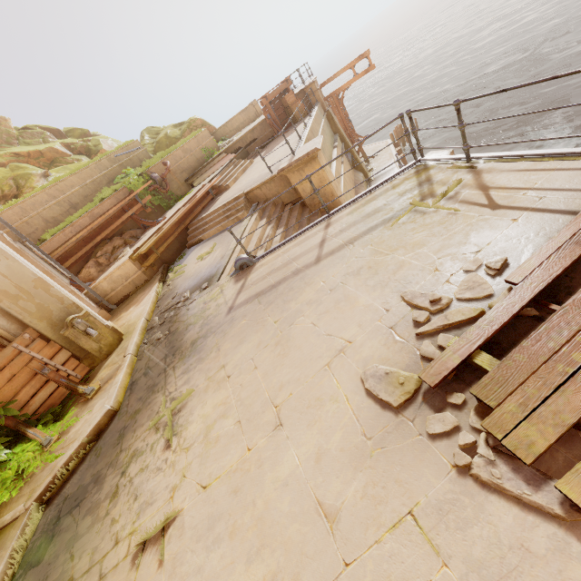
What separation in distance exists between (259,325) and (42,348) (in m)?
5.32

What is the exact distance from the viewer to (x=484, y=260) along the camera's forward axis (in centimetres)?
328

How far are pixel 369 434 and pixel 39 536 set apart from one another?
4.96m

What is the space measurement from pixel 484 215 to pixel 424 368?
243 centimetres

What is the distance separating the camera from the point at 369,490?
2.29 metres

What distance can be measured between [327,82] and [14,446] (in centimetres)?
2163

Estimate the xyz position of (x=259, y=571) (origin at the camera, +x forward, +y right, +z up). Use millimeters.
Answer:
(2307, -249, -2231)

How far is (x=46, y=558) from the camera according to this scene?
3.67 m

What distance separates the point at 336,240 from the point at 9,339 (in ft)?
23.7

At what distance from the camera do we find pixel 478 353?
2502mm

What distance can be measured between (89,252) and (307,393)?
12.1 m

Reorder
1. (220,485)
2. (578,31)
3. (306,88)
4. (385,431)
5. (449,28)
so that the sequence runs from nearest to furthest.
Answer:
(385,431) → (220,485) → (306,88) → (578,31) → (449,28)

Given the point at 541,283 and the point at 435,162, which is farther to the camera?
the point at 435,162

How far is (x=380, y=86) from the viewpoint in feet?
184

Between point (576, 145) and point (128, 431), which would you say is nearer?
point (128, 431)

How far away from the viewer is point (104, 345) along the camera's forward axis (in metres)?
7.13

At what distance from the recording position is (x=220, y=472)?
3.18 metres

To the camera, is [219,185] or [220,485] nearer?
[220,485]

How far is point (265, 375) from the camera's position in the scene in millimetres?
3893

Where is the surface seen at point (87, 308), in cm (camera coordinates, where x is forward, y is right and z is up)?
(742, -518, -45)

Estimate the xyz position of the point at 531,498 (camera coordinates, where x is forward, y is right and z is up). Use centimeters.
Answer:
(176, 146, -127)

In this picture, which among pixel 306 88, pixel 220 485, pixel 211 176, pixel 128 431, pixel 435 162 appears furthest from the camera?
pixel 306 88

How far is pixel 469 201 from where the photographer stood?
4156mm
